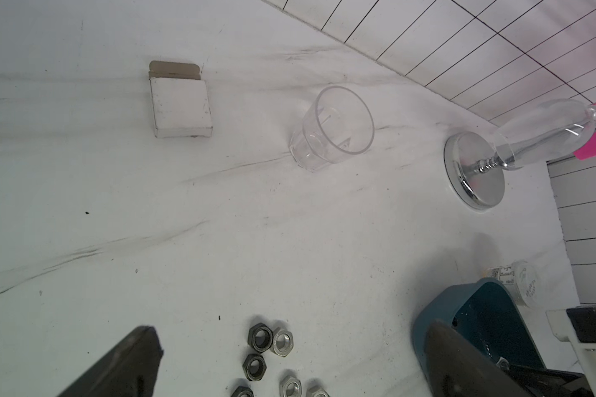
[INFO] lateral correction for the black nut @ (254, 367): left
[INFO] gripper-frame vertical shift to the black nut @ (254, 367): 21 cm down
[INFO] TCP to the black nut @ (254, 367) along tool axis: 12 cm
